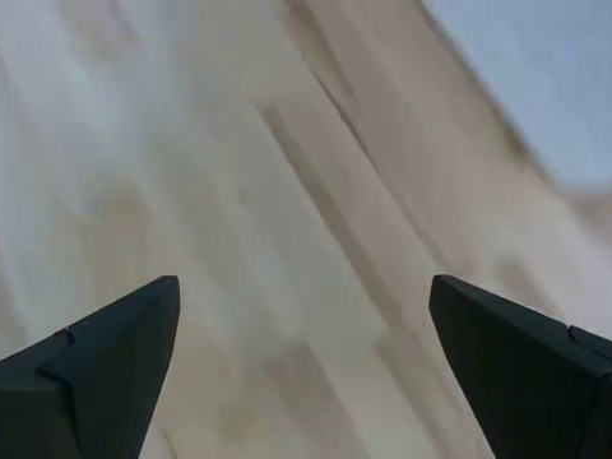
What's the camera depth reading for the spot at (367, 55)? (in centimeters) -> Roughly 26.1 cm.
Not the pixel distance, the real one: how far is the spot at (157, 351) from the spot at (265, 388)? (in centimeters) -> It comes to 14.0 cm.
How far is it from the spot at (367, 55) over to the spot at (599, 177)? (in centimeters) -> My estimate is 15.5 cm.
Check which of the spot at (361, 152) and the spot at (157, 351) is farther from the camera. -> The spot at (361, 152).
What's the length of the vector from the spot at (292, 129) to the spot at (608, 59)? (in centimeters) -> It comes to 19.9 cm.
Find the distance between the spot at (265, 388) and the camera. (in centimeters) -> I'd say 21.5 cm.
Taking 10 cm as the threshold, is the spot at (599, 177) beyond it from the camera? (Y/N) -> Y.
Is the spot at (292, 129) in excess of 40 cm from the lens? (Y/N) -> N.
